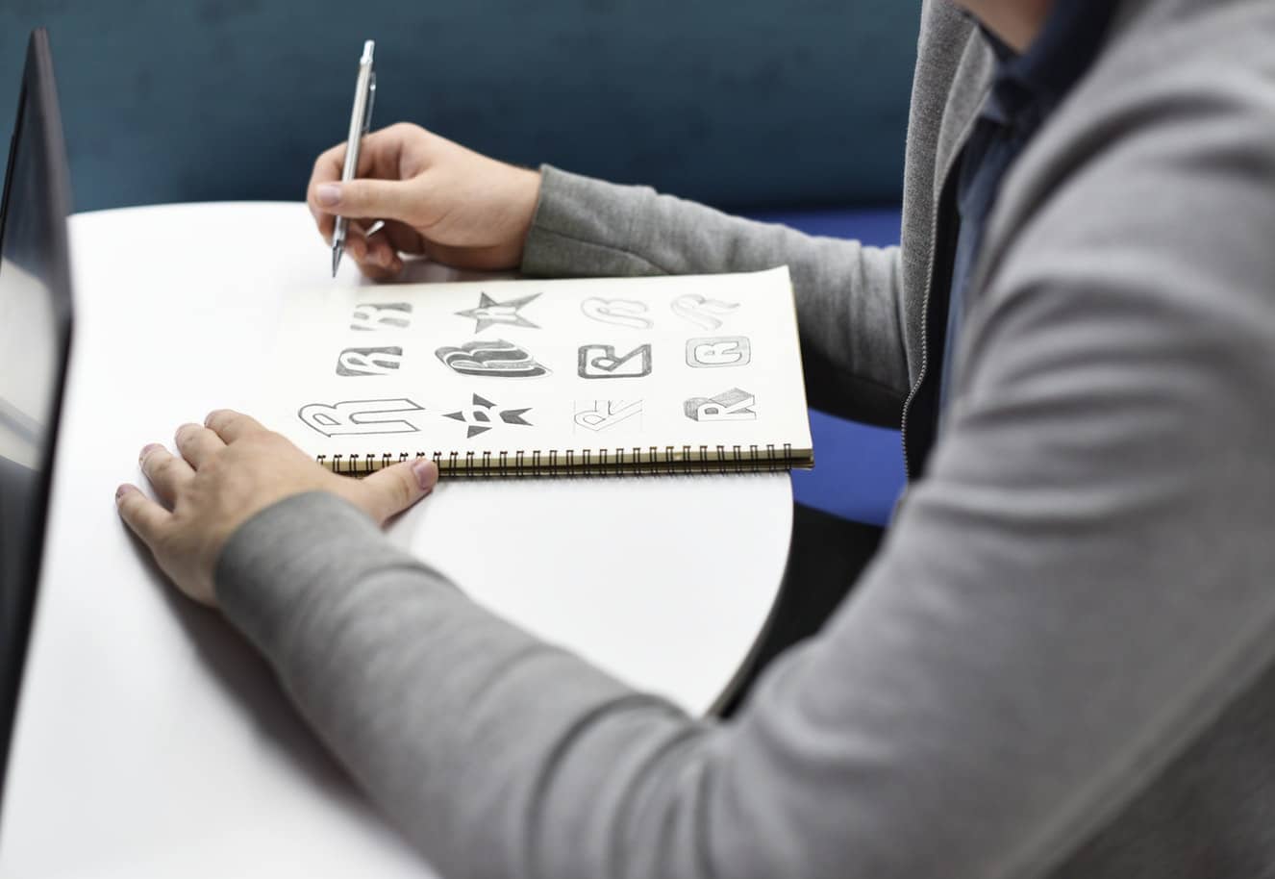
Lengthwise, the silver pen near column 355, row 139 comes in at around 14.1cm.
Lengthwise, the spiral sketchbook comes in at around 27.3cm.
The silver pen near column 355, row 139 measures 0.9cm across.
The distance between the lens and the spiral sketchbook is 97.4cm.
